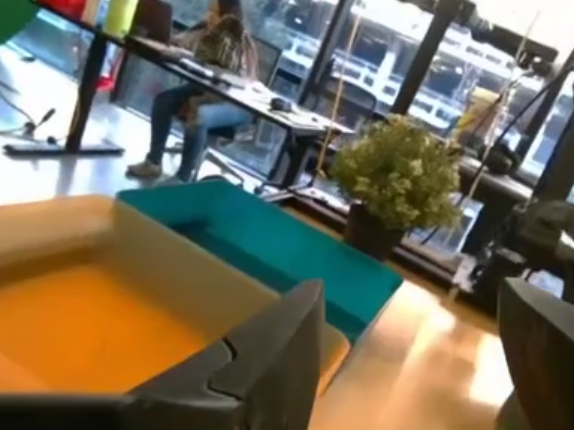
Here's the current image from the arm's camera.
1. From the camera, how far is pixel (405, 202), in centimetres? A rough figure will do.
Approx. 59 cm
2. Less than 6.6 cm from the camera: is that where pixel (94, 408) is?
Yes
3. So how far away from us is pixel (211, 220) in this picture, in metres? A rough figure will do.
Approx. 0.63 m
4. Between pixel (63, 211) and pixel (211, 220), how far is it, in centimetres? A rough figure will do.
Approx. 22 cm
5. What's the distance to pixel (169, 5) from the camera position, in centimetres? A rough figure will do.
Approx. 283 cm
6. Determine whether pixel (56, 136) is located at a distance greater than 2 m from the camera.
Yes
